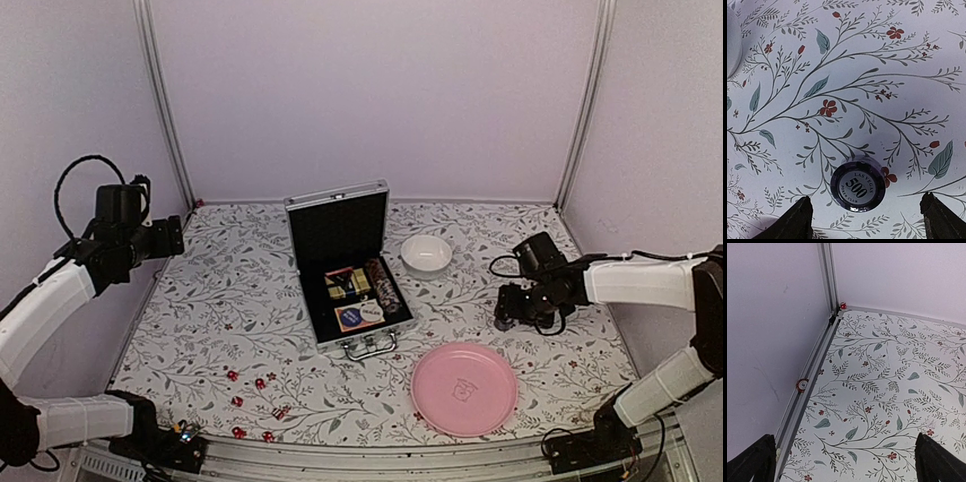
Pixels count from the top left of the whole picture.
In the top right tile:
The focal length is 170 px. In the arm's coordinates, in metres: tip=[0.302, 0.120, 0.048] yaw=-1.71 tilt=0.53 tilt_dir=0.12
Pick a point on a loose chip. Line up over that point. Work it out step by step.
Loose chip: pixel (857, 185)
Going straight down, the gripper lands at: (870, 195)
Error right in the picture ≈ -0.009 m
Error up in the picture ≈ 0.008 m
Picture right, in the arm's axes = (cos(yaw), sin(yaw)) = (cos(-1.71), sin(-1.71)) = (-0.139, -0.990)
Picture up, in the arm's axes = (-sin(yaw), cos(yaw)) = (0.990, -0.139)
Move = error right * picture right + error up * picture up = -0.009 * (-0.139, -0.990) + 0.008 * (0.990, -0.139) = (0.009, 0.008) m
Goal = tip + move = (0.302, 0.120) + (0.009, 0.008) = (0.311, 0.128) m
Length of the move = sqrt(0.009^2 + 0.008^2) = 0.012 m
Already lined up (within 0.02 m)? 0.012 < 0.02, so yes
